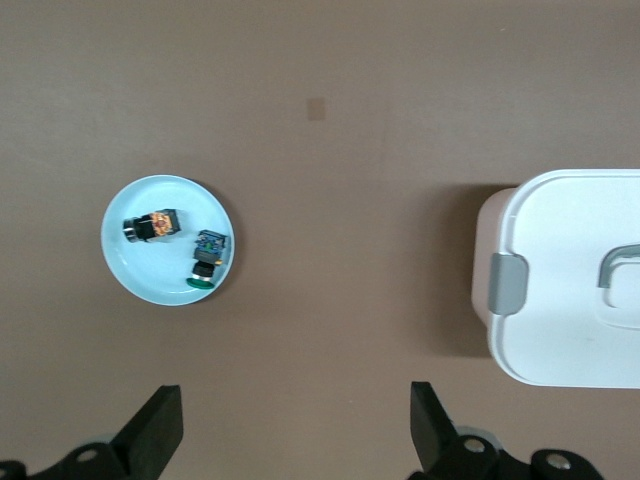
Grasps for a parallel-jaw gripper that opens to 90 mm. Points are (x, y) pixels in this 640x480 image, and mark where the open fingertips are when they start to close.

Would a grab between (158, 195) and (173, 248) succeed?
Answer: Yes

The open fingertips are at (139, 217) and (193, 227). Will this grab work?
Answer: No

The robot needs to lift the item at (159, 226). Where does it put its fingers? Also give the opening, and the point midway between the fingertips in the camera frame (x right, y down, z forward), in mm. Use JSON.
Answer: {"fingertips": [[150, 206], [162, 244]], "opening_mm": 56, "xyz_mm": [-235, -27, 545]}

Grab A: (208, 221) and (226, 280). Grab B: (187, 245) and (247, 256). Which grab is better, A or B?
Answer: B

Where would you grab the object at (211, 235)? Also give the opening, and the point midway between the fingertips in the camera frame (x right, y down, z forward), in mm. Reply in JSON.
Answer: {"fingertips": [[195, 231], [227, 284]], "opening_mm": 88, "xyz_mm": [-159, 20, 552]}

